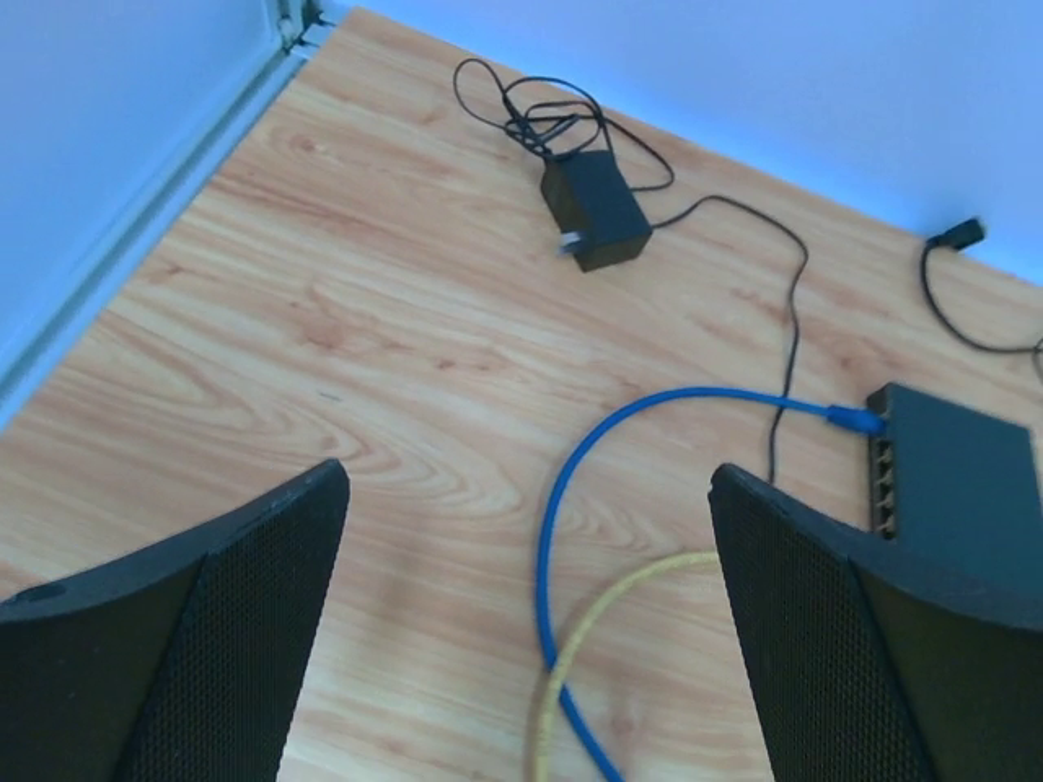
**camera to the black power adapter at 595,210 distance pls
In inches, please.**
15.6

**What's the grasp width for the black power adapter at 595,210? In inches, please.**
2.0

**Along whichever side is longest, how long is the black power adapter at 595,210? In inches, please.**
3.0

